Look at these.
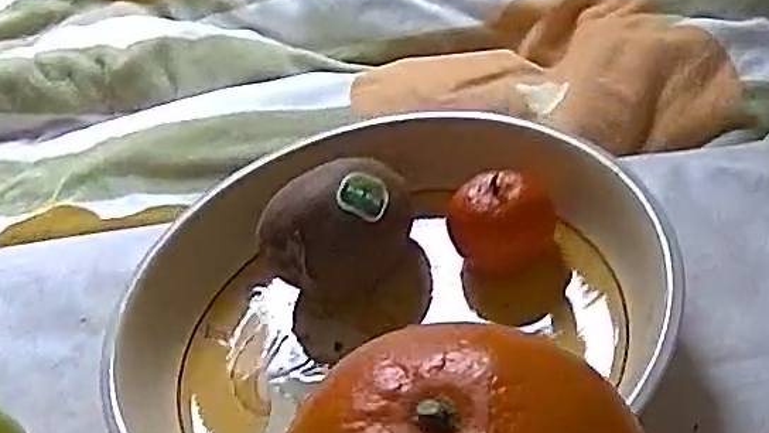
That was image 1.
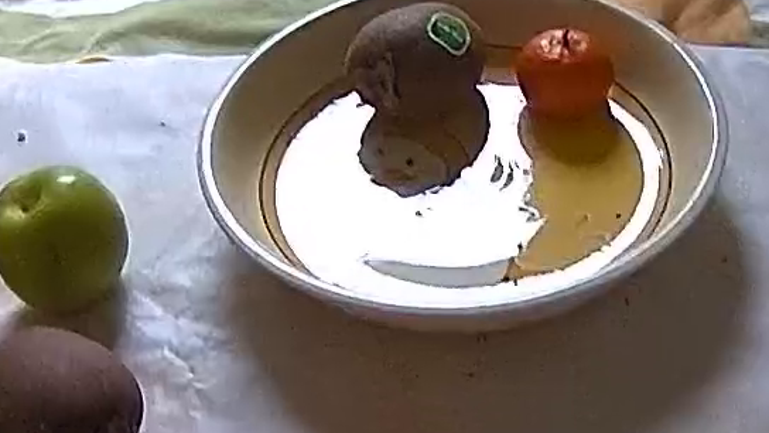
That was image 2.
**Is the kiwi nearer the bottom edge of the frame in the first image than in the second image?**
yes

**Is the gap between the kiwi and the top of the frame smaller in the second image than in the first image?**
yes

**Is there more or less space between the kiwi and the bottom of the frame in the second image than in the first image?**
more

